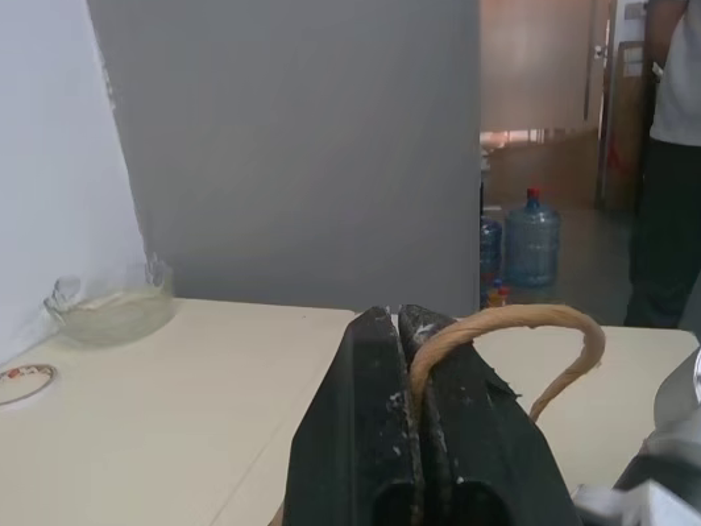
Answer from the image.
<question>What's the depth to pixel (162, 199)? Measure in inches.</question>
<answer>~32 in</answer>
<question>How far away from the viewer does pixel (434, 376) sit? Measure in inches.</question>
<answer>~3 in</answer>
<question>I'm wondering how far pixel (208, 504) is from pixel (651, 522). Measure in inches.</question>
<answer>~13 in</answer>
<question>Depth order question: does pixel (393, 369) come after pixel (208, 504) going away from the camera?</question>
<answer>no</answer>
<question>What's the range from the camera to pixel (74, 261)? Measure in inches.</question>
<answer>~29 in</answer>
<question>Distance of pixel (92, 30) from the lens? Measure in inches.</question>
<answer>~29 in</answer>
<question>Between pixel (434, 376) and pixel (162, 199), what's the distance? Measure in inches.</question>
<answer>~32 in</answer>
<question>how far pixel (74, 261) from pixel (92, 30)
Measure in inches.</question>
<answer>~13 in</answer>
